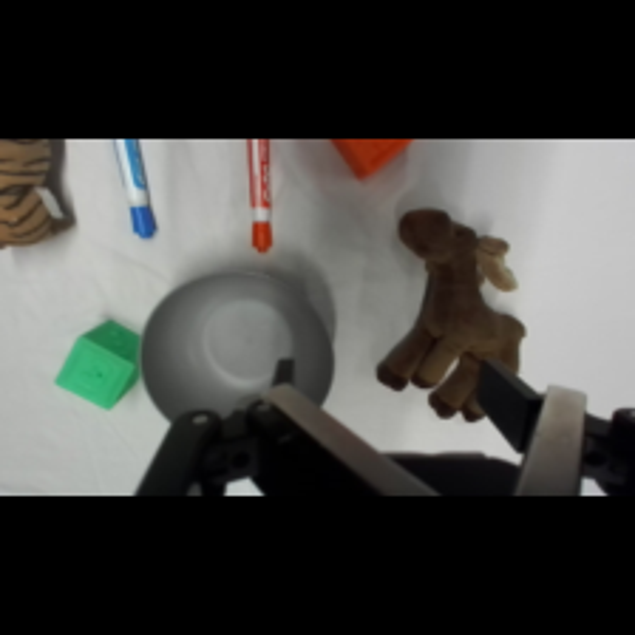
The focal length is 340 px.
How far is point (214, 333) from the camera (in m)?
0.354
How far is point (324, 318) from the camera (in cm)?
35.8
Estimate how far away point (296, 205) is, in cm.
32.6
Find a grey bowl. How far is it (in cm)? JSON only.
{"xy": [239, 344], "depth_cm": 36.0}
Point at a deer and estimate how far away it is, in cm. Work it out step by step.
Position in the image: (457, 316)
Edges: (442, 415), (468, 226)
Size in pixels = √((468 − 442)² + (415 − 226)²) = 191 px
Physical size ≈ 18.5 cm
Distance from the camera = focal length × physical size ÷ size in pixels = 340 × 18.5 ÷ 191 = 32.9 cm
